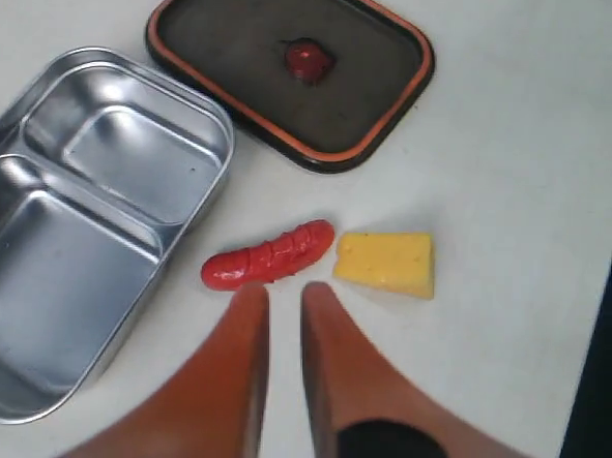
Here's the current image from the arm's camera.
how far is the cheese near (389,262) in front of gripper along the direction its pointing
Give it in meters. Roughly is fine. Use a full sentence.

Looking down the gripper's axis, the fingertips are behind the cheese near (389,262) by 0.19 m.

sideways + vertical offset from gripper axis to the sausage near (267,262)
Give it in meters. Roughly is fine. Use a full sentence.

The in-plane displacement from the gripper axis to the sausage near (267,262) amounts to 0.01 m left and 0.09 m down.

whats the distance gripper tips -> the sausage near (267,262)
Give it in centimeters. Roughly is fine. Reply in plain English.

Straight-line range from the fingertips to the sausage near (267,262): 22 cm.

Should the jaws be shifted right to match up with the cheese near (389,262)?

yep

